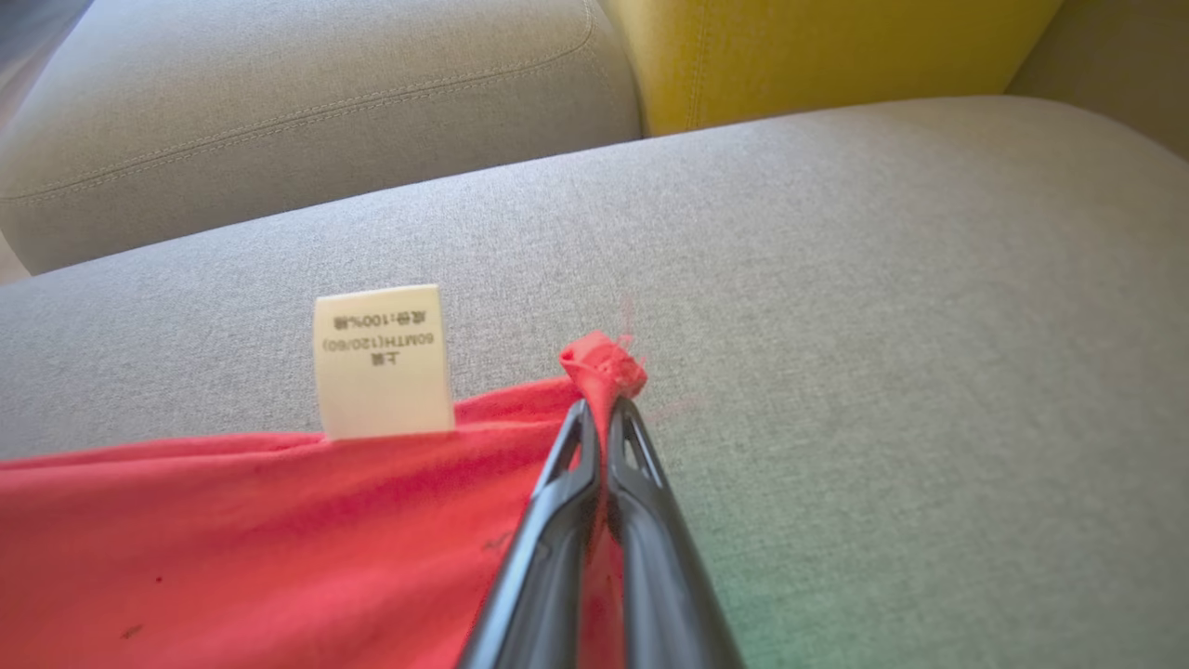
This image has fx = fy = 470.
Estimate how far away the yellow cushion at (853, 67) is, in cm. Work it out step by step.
Real span: about 27.4 cm
Edge pixels: (634, 67), (1017, 67)
Span in pixels = 1017 - 634 = 383 px
Distance = focal length * real span / span in pixels = 470 * 27.4 / 383 = 33.6 cm
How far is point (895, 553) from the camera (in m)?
0.123
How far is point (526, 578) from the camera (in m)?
0.060
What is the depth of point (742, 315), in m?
0.168
